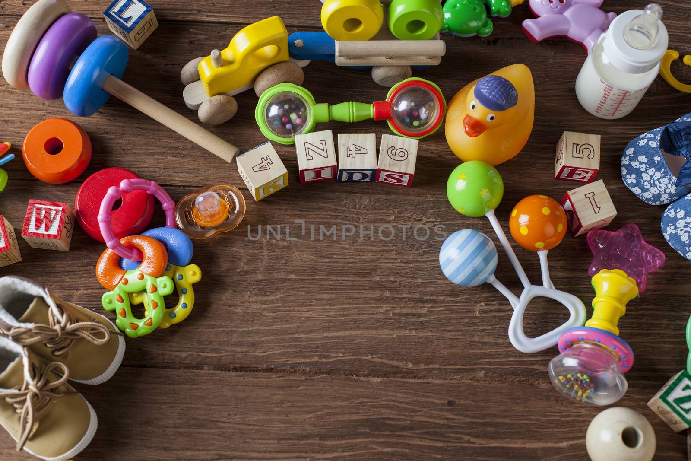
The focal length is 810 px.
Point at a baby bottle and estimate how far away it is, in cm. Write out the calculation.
Position in the image: (622, 63)
Edge pixels: (592, 112), (658, 4)
Size in the image = sqrt((658 - 592)^2 + (112 - 4)^2) = 127 px
Physical size: about 11.0 cm
Distance = focal length * physical size / size in the image = 810 * 11.0 / 127 = 70.2 cm
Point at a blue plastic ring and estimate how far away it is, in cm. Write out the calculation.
Position in the image: (95, 74)
Edge pixels: (72, 112), (117, 37)
Size in the image = sqrt((117 - 72)^2 + (112 - 37)^2) = 87 px
Physical size: about 7.5 cm
Distance = focal length * physical size / size in the image = 810 * 7.5 / 87 = 69.8 cm
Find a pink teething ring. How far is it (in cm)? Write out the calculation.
Position in the image: (109, 209)
Edge pixels: (106, 245), (157, 183)
Size in the image = sqrt((157 - 106)^2 + (245 - 183)^2) = 80 px
Physical size: about 6.6 cm
Distance = focal length * physical size / size in the image = 810 * 6.6 / 80 = 66.8 cm
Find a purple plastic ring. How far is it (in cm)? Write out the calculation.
Position in the image: (58, 54)
Edge pixels: (35, 94), (82, 14)
Size in the image = sqrt((82 - 35)^2 + (94 - 14)^2) = 93 px
Physical size: about 7.8 cm
Distance = focal length * physical size / size in the image = 810 * 7.8 / 93 = 67.9 cm
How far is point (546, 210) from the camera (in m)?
0.677
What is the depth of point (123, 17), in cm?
73.7
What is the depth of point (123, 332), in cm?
67.1
